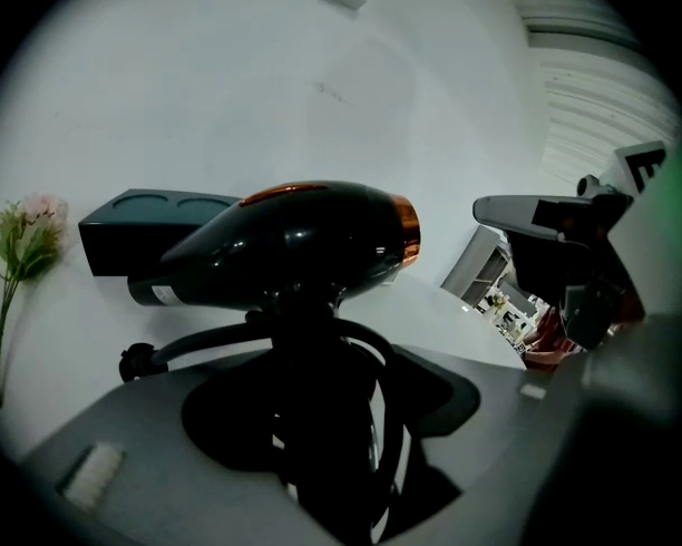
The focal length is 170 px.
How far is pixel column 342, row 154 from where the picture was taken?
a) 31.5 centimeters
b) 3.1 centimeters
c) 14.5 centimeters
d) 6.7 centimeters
a) 31.5 centimeters

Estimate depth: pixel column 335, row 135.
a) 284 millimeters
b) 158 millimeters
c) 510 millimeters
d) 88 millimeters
a) 284 millimeters

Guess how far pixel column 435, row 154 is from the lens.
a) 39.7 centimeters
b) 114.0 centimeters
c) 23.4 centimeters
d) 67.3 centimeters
a) 39.7 centimeters

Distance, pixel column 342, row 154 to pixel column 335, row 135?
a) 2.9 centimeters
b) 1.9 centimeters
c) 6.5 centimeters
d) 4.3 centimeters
d) 4.3 centimeters

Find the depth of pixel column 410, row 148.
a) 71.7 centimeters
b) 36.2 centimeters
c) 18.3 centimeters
b) 36.2 centimeters

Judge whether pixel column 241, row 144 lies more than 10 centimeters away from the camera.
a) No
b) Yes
b) Yes

